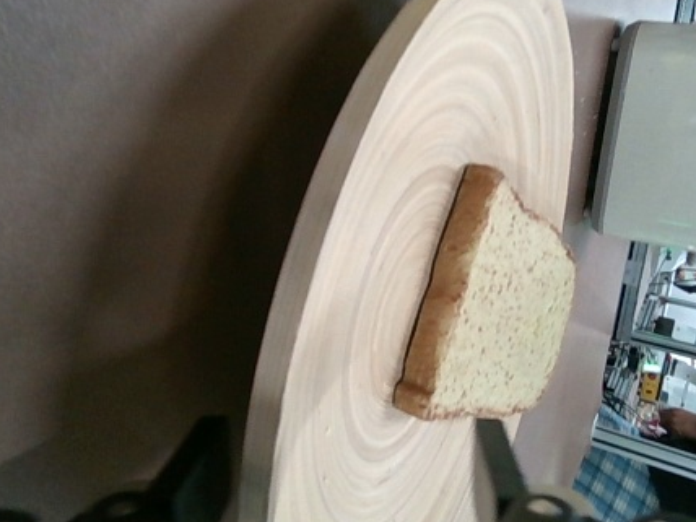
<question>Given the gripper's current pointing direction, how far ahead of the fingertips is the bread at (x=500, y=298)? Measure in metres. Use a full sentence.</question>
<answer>Depth-wise, along the approach, the bread at (x=500, y=298) lies in front of the fingers by 0.151 metres.</answer>
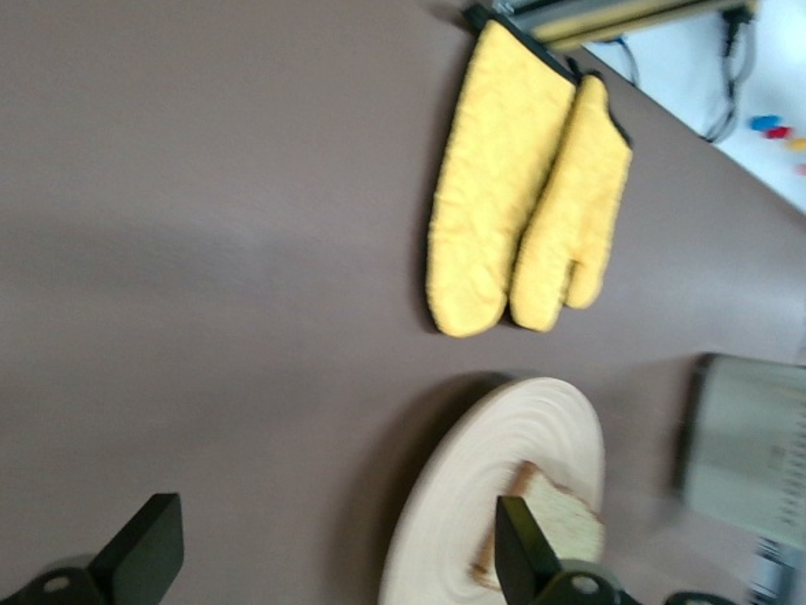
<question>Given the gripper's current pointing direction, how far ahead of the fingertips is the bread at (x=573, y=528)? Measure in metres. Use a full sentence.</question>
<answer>Depth-wise, along the approach, the bread at (x=573, y=528) lies in front of the fingers by 0.342 metres.</answer>
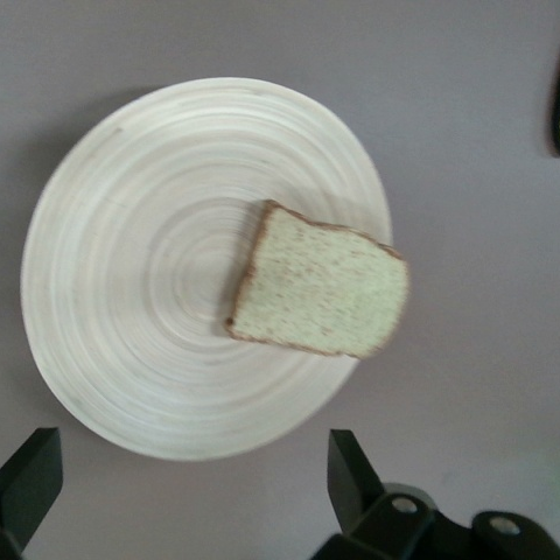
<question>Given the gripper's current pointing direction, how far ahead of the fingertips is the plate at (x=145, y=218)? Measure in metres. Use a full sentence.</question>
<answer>Depth-wise, along the approach, the plate at (x=145, y=218) lies in front of the fingers by 0.183 metres.</answer>
